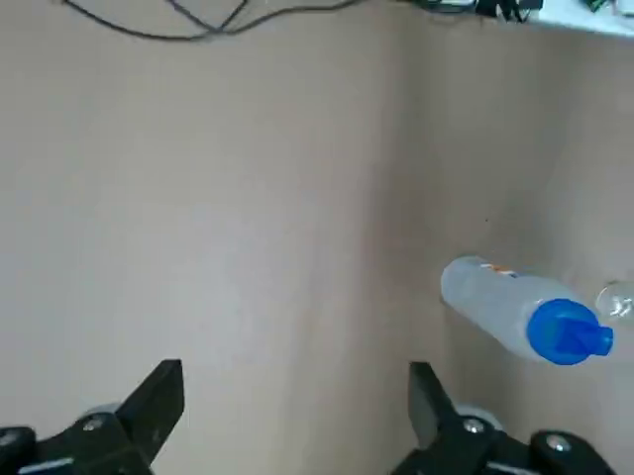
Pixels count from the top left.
Of point (381, 315) and the blue cap at pixel (567, 332), which is a longer way from the camera? -> Point (381, 315) is farther.
Does the gap between the lens and point (493, 197) exceed 0.2 m? (yes/no) -> yes
What's the distance from my viewpoint to point (355, 158), in m? Round it. -> Estimated at 0.58 m.
Q: distance between the blue cap at pixel (567, 332) and point (415, 218), in m? Round it. -> It's about 0.28 m.
Tell me the distance from the camera to point (23, 39). I need it in m. Round it. -> It's 0.56 m away.
What distance is point (415, 218) from the camera at, in m? Round it. -> Around 0.59 m.
